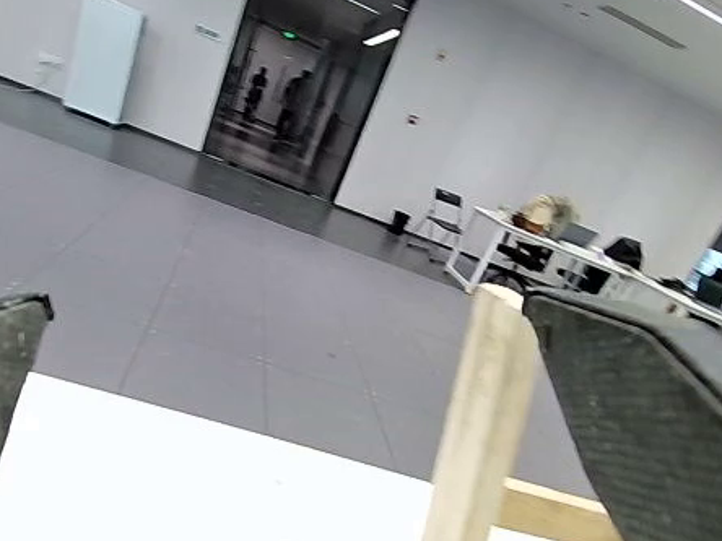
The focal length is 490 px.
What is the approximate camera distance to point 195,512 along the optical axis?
0.332 m

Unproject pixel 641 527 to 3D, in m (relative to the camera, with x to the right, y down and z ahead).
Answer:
(0.038, 0.035, 0.070)

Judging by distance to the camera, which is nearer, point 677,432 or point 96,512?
point 677,432

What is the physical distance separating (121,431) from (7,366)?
33.4 centimetres

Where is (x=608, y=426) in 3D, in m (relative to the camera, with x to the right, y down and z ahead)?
(0.036, 0.023, 0.076)

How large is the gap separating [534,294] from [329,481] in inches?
14.78

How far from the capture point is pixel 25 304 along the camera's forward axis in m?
0.083

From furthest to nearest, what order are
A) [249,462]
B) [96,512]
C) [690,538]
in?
[249,462], [96,512], [690,538]

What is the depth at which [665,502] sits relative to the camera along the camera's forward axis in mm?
65

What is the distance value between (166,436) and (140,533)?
0.301 ft

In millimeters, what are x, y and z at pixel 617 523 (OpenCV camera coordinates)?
(37, 37, 75)

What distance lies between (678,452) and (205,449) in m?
0.386

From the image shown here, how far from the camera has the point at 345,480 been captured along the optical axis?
17.01 inches

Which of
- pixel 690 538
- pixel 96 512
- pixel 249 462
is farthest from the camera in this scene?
pixel 249 462

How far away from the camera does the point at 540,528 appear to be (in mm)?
270

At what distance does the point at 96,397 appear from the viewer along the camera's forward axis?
384 millimetres

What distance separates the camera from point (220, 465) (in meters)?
0.382

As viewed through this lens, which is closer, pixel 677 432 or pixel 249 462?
pixel 677 432

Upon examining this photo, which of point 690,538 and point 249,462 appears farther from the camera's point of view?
point 249,462

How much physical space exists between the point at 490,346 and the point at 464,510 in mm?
87

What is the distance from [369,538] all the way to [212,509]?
128mm

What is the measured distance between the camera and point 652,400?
6.7 centimetres

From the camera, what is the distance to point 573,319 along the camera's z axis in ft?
0.281
